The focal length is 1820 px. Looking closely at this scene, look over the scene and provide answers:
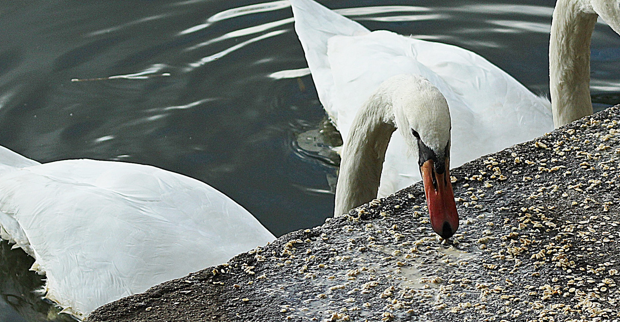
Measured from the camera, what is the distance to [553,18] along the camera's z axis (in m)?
9.12

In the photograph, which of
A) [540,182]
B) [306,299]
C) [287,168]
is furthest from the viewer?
[287,168]

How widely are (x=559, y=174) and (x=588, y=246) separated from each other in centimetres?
86

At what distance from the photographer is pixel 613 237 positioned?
18.4ft

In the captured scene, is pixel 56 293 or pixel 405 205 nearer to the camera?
pixel 405 205

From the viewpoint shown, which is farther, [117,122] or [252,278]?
[117,122]

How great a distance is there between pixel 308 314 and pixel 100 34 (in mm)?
9288

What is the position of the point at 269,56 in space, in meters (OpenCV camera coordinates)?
(-0.30, -0.79, 13.69)

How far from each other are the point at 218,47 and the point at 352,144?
5.94 meters

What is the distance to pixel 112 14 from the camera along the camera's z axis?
48.4 ft

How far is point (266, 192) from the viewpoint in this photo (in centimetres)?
1092

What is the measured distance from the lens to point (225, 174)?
11260mm

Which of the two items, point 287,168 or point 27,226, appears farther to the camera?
point 287,168

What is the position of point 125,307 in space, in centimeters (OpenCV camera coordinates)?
(-53, 42, 524)

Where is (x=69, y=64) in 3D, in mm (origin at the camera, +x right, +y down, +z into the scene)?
(-1772, -714, 13457)

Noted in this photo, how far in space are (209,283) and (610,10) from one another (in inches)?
134

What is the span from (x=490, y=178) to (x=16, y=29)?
8.44m

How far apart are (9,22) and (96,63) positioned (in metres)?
1.30

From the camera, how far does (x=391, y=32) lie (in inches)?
481

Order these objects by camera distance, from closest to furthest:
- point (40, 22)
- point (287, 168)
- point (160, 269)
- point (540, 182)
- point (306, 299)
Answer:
point (306, 299) → point (540, 182) → point (160, 269) → point (287, 168) → point (40, 22)

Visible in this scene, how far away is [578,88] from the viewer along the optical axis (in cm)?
927

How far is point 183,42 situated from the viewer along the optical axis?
14.0m

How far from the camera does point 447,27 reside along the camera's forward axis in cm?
1419
